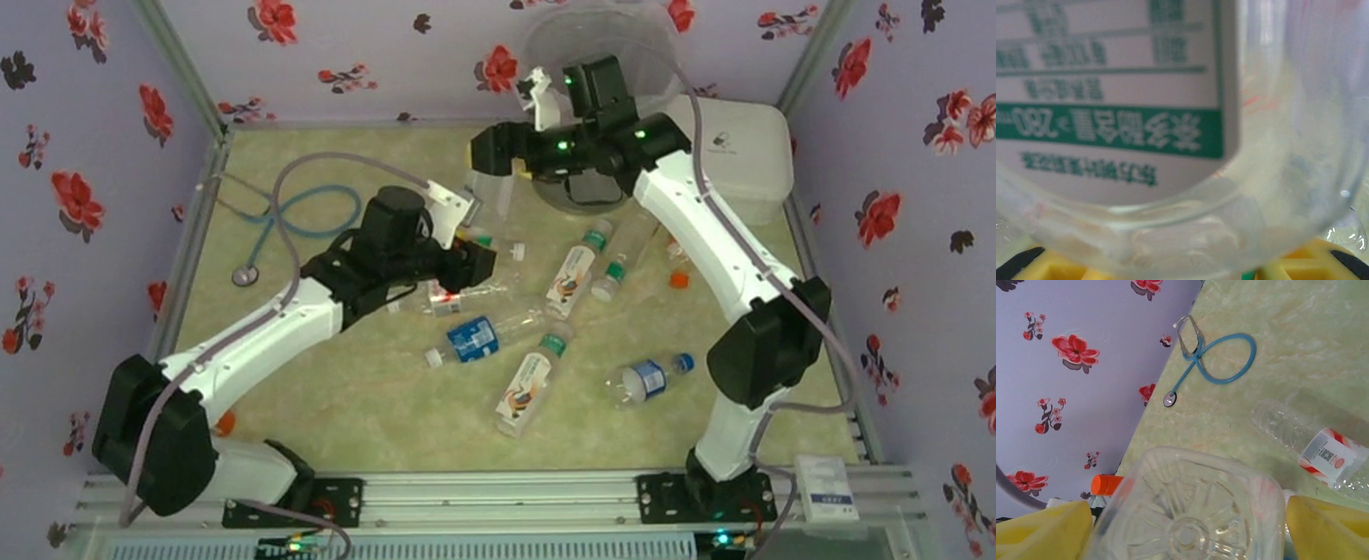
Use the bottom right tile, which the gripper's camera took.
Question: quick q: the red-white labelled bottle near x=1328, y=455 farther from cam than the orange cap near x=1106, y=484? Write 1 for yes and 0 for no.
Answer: 0

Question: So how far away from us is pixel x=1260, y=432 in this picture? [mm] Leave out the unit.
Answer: 406

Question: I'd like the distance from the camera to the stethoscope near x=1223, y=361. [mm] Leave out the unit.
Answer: 515

